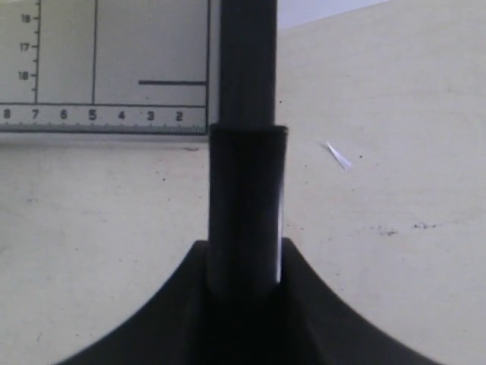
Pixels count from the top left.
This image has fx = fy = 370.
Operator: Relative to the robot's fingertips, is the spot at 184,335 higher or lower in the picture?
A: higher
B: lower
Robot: B
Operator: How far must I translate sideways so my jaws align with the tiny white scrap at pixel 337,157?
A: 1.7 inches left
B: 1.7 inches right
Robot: B
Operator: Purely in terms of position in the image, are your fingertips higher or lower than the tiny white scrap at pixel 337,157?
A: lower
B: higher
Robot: A
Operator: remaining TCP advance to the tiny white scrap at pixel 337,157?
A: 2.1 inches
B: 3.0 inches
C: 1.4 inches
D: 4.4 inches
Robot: A
